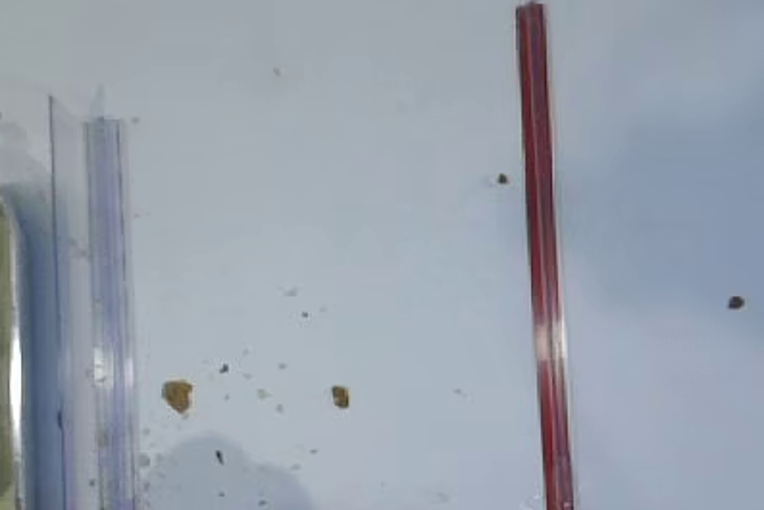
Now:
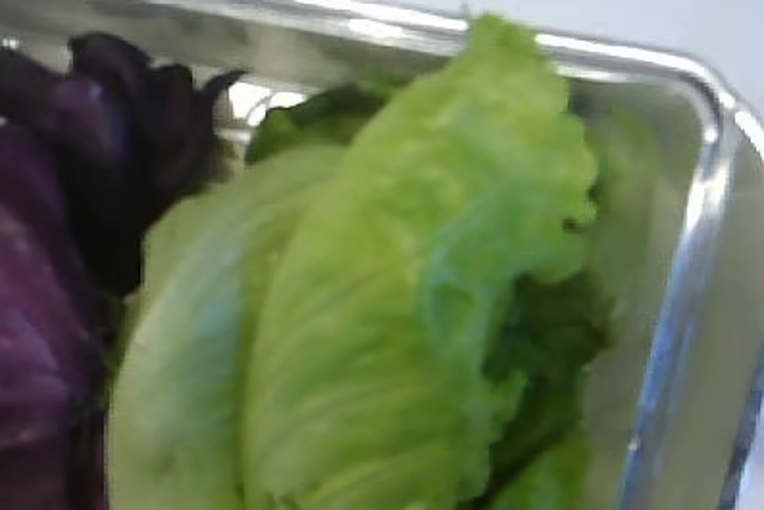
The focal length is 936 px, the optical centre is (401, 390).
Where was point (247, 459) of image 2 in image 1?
out of view
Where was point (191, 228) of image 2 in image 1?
out of view
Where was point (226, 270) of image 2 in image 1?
out of view
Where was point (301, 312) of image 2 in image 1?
out of view
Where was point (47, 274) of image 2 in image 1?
out of view
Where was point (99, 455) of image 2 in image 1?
out of view
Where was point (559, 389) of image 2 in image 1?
out of view
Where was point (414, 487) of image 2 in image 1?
out of view
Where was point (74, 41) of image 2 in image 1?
out of view
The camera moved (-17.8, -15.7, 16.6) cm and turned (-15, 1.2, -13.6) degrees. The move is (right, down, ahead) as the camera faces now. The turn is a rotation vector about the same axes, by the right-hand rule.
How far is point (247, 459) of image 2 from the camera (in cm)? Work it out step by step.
Match in image 1: out of view, so can't triangulate
Depth ~ 13.7 cm
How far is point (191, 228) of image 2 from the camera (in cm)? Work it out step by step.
Match in image 1: out of view, so can't triangulate
Depth ~ 13.2 cm
